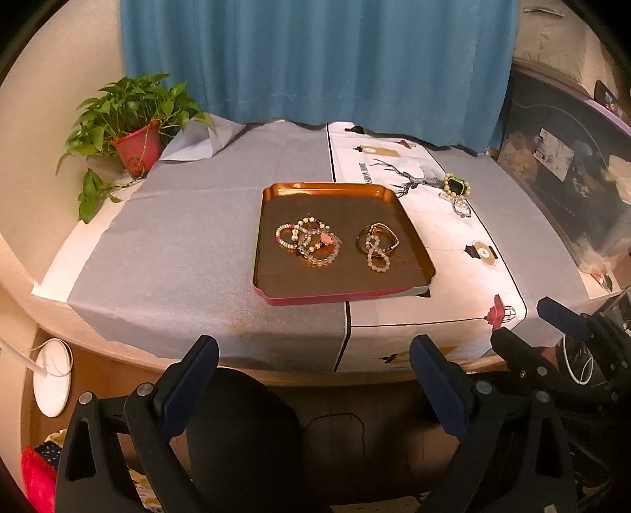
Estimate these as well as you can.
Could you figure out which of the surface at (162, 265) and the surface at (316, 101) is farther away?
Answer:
The surface at (316, 101).
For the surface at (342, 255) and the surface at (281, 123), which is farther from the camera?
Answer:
The surface at (281, 123).
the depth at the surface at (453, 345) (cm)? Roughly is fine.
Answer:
32 centimetres.
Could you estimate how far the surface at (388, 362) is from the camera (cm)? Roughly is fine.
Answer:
37 centimetres.
